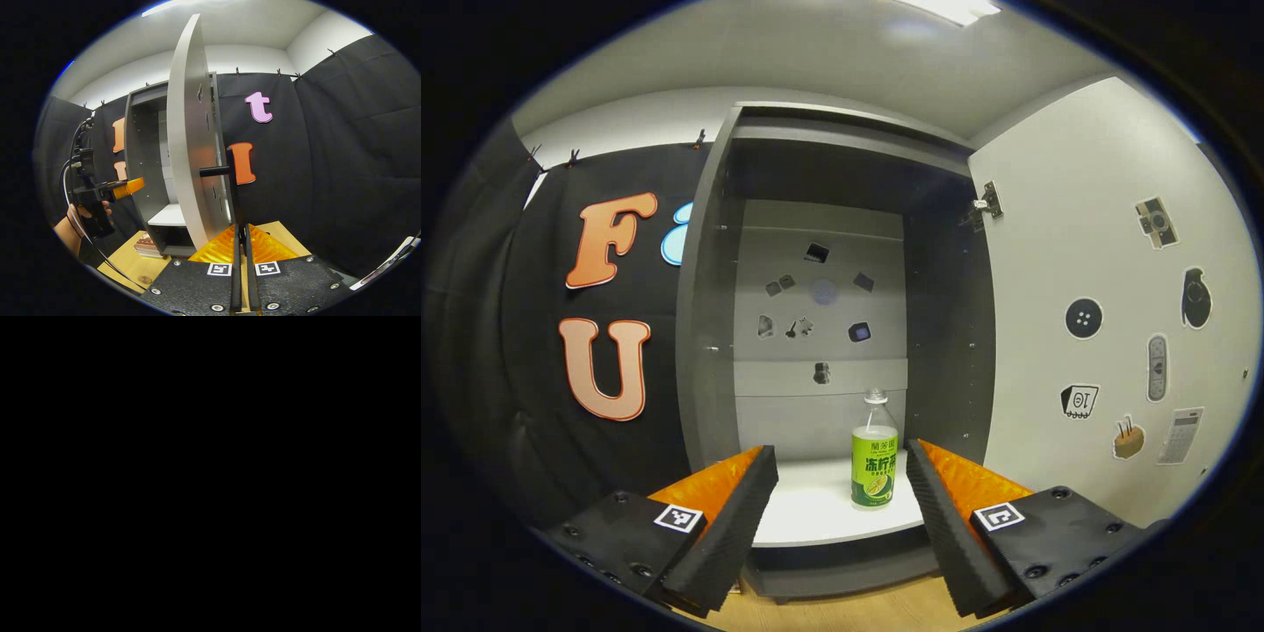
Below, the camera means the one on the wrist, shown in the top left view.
Input: At what distance from the camera does the cabinet door at (184, 131) appear?
Output: About 10.3cm.
Input: Please estimate how far the cabinet door at (184, 131) lies from pixel (259, 56).
Output: About 131.5cm.
Input: Pixel (331, 109) and pixel (259, 56): which one is nearer to the camera?
Output: Pixel (331, 109).
